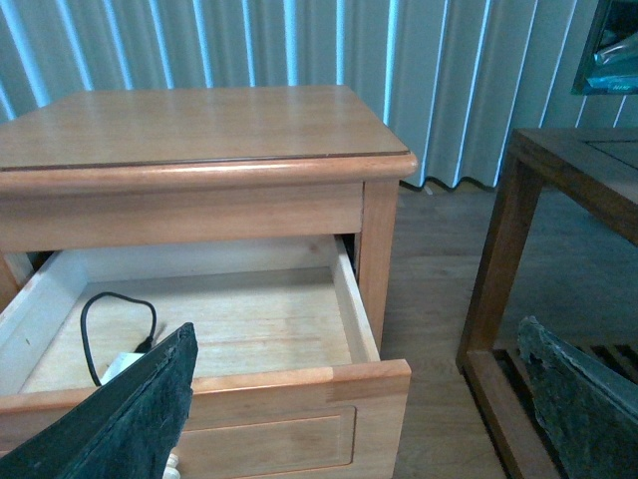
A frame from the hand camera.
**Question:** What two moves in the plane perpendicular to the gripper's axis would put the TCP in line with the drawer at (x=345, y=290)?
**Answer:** 0.7 in right, 7.4 in down.

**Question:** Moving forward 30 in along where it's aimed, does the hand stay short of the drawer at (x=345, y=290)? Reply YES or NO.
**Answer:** NO.

